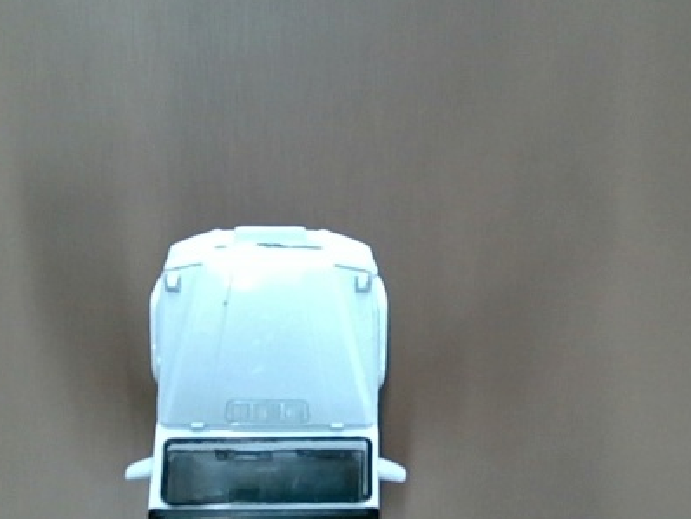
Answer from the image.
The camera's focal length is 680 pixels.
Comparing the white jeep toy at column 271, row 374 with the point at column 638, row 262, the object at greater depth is the point at column 638, row 262.
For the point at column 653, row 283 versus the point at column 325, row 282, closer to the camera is the point at column 325, row 282.
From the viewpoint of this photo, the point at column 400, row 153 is 16.8 centimetres away.
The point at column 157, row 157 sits 16.2 centimetres from the camera.
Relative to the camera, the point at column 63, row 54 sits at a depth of 15.8 centimetres.
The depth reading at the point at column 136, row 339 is 16.4 centimetres.
